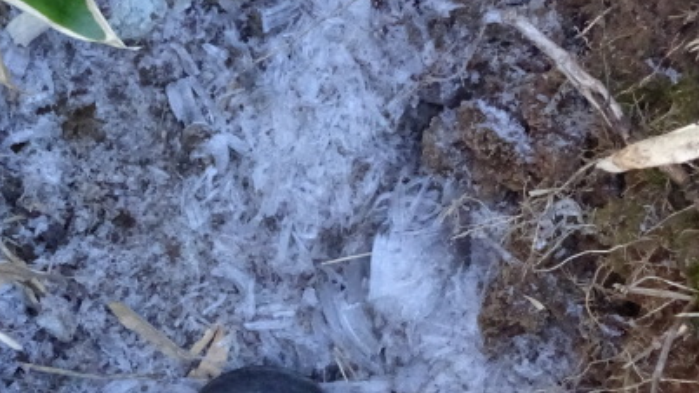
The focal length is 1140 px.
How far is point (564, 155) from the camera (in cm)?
74.7
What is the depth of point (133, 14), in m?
0.82
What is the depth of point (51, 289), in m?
0.84
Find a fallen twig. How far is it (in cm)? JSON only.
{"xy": [569, 72], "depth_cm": 73.2}
